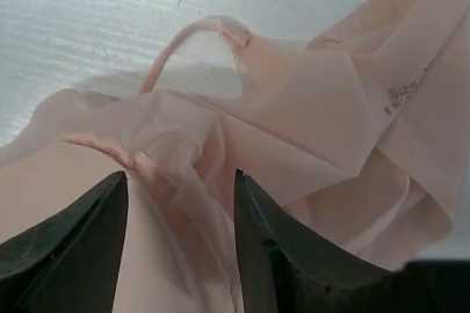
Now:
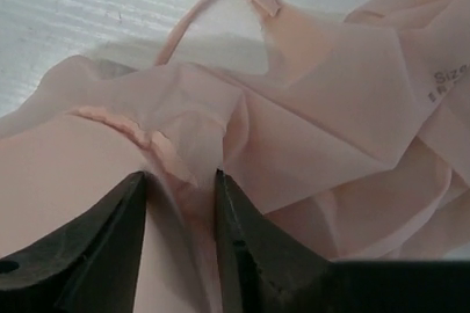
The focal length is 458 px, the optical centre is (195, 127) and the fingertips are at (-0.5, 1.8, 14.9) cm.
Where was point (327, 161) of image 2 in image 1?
[298, 173]
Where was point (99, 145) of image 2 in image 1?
[90, 168]
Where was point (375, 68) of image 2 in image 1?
[334, 88]
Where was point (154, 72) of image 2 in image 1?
[136, 100]
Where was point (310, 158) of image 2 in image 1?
[281, 170]
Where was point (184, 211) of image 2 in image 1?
[168, 220]
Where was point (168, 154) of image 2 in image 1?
[151, 171]
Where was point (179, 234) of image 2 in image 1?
[164, 242]
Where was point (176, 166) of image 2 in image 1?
[159, 181]
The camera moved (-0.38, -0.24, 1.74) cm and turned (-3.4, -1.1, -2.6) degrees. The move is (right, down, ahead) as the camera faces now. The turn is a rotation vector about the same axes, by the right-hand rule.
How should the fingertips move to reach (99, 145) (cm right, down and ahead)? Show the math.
In image 1: (90, 168)
Lens distortion: small
Without the rotation = (90, 168) rotated by (3.4, 1.1, 2.6) degrees = (98, 136)
Disparity in y = 136 - 145 = -9 px, too small to triangulate
Depth ≈ 15.5 cm
Right of the camera = (x - centre x) · depth / focal length = (99 - 195) · 15.5 / 458 = -3.2 cm
Down from the camera = (y - centre y) · depth / focal length = (145 - 127) · 15.5 / 458 = 0.6 cm
Offset = (right, down, depth) - fingertips = (-3.2, 0.6, 15.5) - (-0.5, 1.8, 14.9) = (-2.7, -1.2, 0.6) cm
Would closing now pinch that exact spot? maybe
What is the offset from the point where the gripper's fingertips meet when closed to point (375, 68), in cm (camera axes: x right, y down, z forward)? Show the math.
In image 1: (334, 88)
Lens distortion: small
Without the rotation = (334, 88) rotated by (3.4, 1.1, 2.6) degrees = (347, 67)
Disparity in x = 347 - 375 = -28 px
Pixels from centre = 347 - 195 = 152 px
Depth = (focal length · move right - pixels from centre · move ahead) / disparity = (458 · (-0.38) - 152 · 1.74) / (-28) = (-174.04 - 264.48) / (-28) = -438.52 / (-28) = 15.7 cm
Right of the camera = (x - centre x) · depth / focal length = (375 - 195) · 15.7 / 458 = 6.2 cm
Down from the camera = (y - centre y) · depth / focal length = (68 - 127) · 15.7 / 458 = -2.0 cm
Offset = (right, down, depth) - fingertips = (6.2, -2.0, 15.7) - (-0.5, 1.8, 14.9) = (6.7, -3.8, 0.8) cm
Would closing now pinch that exact spot? no
